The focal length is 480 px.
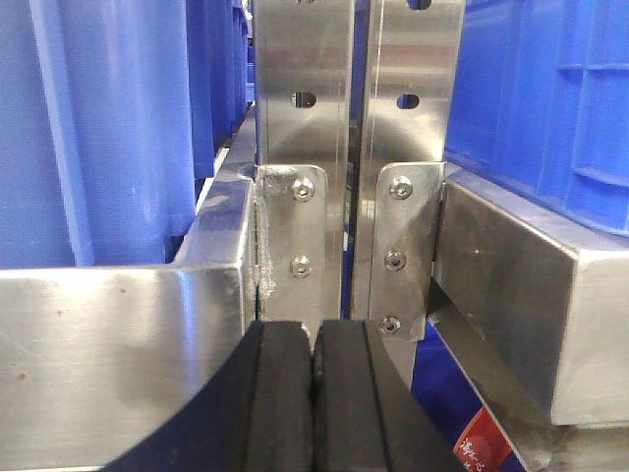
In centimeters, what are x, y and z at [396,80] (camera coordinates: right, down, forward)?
(4.9, -7.5, 26.1)

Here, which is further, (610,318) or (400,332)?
(400,332)

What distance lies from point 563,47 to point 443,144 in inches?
3.45

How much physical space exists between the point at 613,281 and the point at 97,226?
0.188m

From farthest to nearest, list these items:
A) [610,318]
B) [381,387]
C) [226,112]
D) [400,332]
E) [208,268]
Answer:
[226,112]
[400,332]
[610,318]
[208,268]
[381,387]

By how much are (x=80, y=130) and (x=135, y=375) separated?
8.3 centimetres

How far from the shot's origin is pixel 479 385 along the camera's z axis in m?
0.267

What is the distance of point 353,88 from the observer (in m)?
0.267

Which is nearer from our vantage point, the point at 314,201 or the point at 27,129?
the point at 27,129

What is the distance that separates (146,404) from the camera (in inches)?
6.49

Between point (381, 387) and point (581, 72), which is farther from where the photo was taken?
point (581, 72)

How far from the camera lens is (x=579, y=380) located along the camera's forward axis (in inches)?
7.42

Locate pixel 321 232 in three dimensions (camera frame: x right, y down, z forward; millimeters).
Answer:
(10, 8, 283)

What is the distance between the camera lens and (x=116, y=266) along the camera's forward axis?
0.152 metres

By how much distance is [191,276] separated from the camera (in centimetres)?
15.2

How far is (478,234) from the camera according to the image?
25.2cm

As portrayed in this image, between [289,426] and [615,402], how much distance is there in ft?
0.582

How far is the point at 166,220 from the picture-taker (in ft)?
0.645

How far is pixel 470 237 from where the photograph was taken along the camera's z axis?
0.262 meters

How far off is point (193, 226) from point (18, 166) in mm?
62

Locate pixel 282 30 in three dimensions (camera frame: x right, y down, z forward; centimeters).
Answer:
(-1.1, -9.1, 23.6)

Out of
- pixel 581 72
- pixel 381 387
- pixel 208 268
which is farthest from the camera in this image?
pixel 581 72

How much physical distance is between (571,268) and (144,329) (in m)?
0.151
